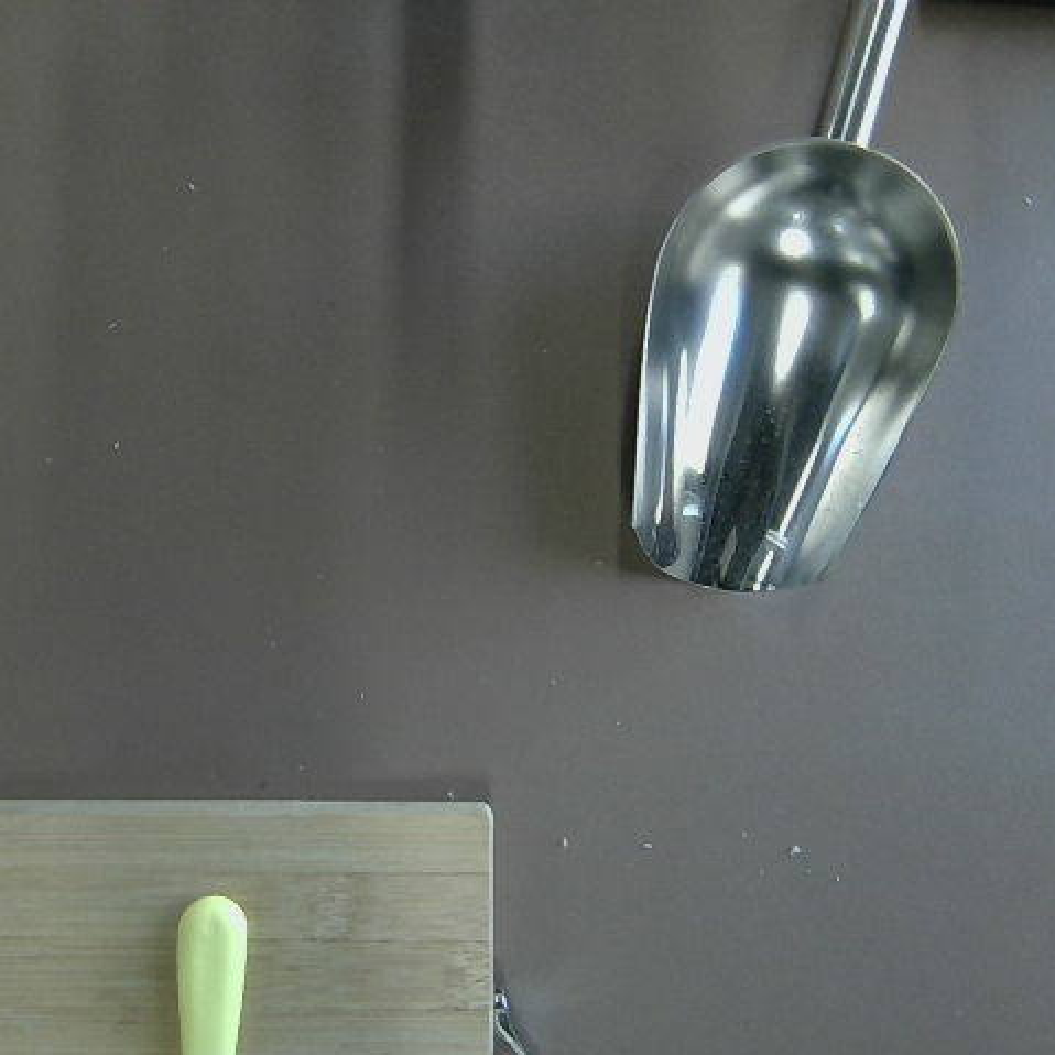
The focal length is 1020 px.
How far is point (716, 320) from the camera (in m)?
0.335
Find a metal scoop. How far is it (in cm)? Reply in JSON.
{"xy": [794, 364], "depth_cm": 33.7}
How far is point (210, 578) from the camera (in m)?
0.357
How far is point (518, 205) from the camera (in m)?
0.363
